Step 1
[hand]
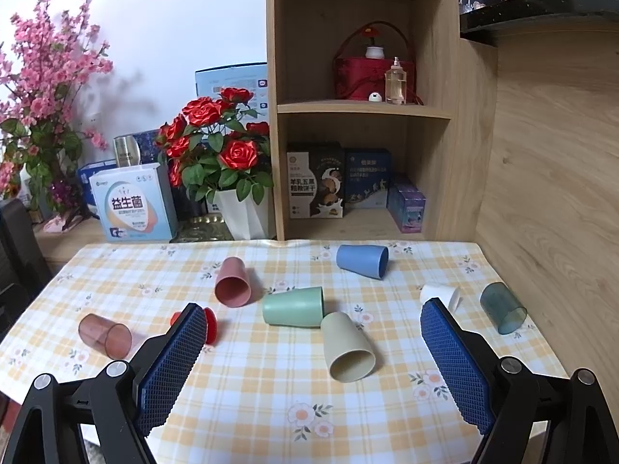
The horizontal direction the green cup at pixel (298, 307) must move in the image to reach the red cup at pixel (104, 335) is left.
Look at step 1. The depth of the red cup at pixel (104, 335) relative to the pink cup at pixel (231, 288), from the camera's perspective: closer.
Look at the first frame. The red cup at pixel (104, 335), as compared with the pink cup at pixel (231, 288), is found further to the left in the image.
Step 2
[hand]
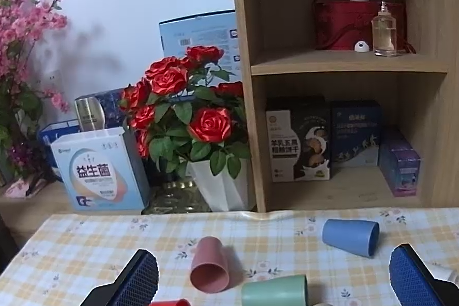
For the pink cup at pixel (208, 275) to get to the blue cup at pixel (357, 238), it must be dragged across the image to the right.
